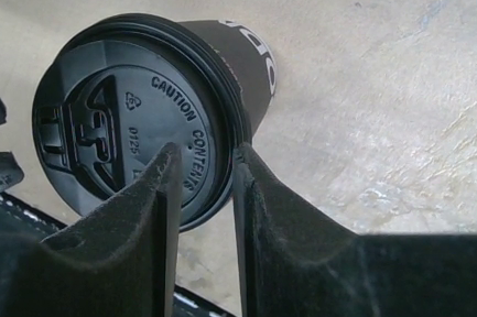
TCP to the black cup at (152, 82) along tool axis: 0.031 m.
the black cup at (152, 82) left/right of gripper: Left.
